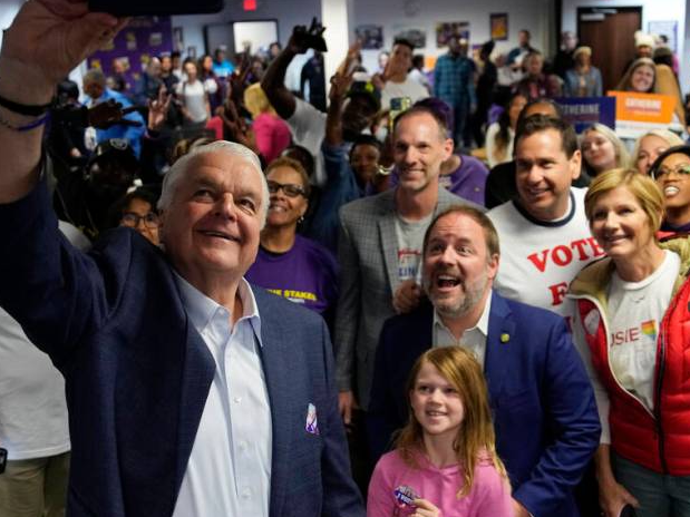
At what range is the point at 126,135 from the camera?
8.26 metres

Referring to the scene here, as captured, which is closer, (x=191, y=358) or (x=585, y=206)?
(x=191, y=358)

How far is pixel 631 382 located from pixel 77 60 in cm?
187

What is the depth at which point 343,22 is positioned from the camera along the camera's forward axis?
36.0ft

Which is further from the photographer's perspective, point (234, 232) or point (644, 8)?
point (644, 8)

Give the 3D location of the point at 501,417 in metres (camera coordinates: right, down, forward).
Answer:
(0.45, 0.46, 2.14)

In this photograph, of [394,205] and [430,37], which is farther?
[430,37]

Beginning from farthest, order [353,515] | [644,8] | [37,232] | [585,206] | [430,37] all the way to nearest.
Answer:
[430,37] > [644,8] > [585,206] > [353,515] > [37,232]

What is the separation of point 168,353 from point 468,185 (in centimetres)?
300

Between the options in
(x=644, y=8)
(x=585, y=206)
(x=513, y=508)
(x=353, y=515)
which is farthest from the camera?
(x=644, y=8)

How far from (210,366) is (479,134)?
1238cm

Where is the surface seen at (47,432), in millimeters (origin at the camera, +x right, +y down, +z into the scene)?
(-1055, 620, 2742)

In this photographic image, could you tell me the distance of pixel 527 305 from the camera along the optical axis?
219 cm

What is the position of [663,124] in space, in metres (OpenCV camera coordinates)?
(2.28, -0.96, 5.19)

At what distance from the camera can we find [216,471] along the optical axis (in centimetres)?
136

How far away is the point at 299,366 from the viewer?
4.95 feet

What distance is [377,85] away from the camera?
20.4 feet

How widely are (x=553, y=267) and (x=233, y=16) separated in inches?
764

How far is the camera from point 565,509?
219 cm

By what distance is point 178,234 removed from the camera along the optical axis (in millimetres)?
1388

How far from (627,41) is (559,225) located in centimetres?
1482

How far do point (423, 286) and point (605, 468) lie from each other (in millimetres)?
884

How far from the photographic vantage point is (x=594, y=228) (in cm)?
231
